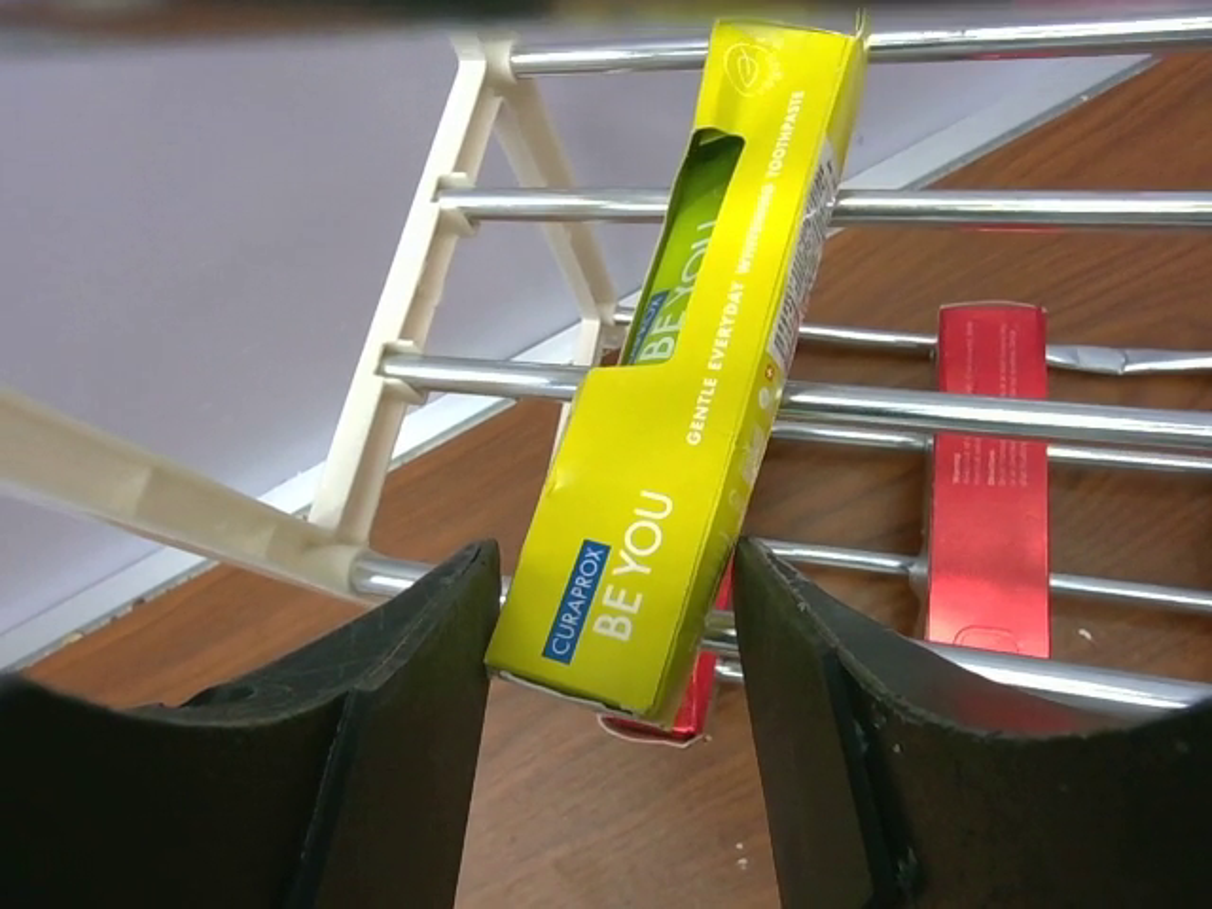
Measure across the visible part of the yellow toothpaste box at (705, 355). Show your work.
True size ≈ 3.5 cm
Opposite edges: (631, 330), (785, 383)
Apparent size = √((785 − 631)² + (383 − 330)²) = 163 px
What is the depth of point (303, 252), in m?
0.313
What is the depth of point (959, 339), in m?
0.295
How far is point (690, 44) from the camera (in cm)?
22.5
